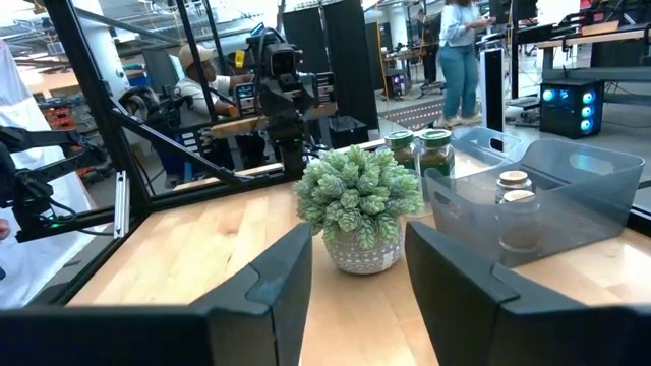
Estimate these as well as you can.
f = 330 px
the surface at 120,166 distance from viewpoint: 29.0 inches
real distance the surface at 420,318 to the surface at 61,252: 133.8 inches
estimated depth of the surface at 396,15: 198.5 inches
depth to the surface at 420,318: 12.3 inches
